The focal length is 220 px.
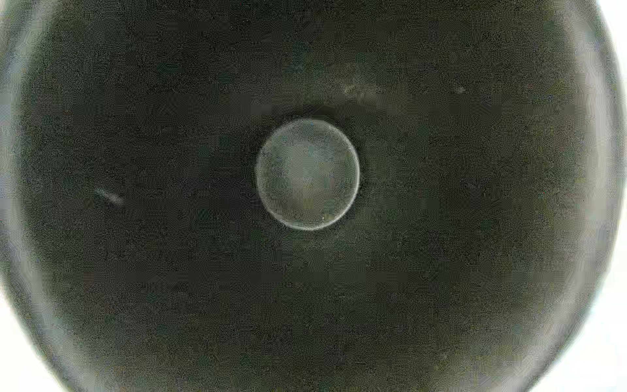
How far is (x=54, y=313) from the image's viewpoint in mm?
47

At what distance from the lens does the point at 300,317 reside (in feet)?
0.271

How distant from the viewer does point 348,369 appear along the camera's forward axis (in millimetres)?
61

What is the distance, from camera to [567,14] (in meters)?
0.050

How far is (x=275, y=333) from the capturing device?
0.250 feet

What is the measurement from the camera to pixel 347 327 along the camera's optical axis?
0.078m

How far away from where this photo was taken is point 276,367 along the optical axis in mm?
63

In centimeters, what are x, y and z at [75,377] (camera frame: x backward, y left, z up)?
(-4.5, 4.8, -3.5)

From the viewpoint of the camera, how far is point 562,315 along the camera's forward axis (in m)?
0.052

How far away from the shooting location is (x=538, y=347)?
0.172 ft
